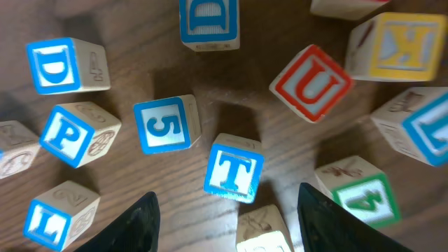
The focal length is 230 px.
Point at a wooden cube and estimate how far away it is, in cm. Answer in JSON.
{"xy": [81, 129], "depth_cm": 13.5}
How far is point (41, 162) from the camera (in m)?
0.177
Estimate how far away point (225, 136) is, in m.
0.148
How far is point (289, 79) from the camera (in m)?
0.118
